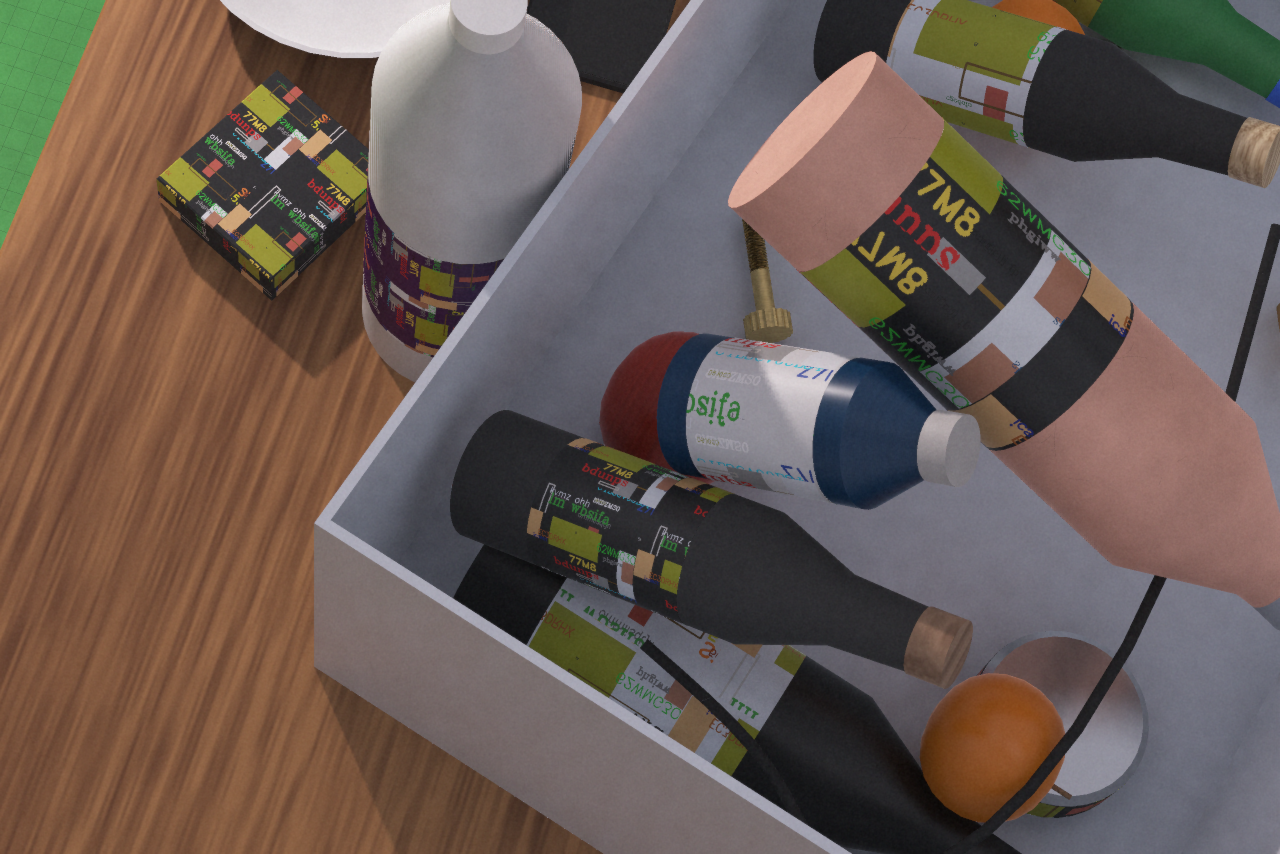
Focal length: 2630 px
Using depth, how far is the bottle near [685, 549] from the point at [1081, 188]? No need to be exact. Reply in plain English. It comes to 0.4 m.
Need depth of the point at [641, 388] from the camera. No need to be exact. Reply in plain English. Roughly 1.2 m from the viewpoint.
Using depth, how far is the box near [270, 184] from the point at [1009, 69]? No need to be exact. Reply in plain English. Just about 0.4 m.
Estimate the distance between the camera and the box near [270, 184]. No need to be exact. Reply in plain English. It's roughly 1.3 m from the lens.
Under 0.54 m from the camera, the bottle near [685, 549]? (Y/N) N.
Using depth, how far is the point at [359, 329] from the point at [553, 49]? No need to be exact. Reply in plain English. Best guess: 0.3 m.
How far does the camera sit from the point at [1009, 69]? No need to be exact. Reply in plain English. I'd say 1.3 m.
